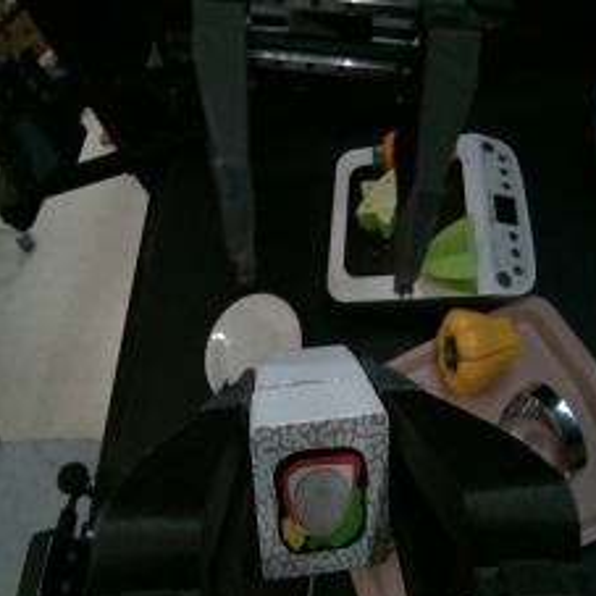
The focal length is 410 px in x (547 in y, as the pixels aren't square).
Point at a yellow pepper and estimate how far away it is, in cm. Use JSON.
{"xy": [476, 342], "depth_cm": 32.3}
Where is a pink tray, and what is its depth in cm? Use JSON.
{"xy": [578, 395], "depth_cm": 32.6}
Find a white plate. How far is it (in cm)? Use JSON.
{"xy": [250, 337], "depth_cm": 43.2}
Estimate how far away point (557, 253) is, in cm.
38.3
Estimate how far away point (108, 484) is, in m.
0.40
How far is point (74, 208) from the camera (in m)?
1.71
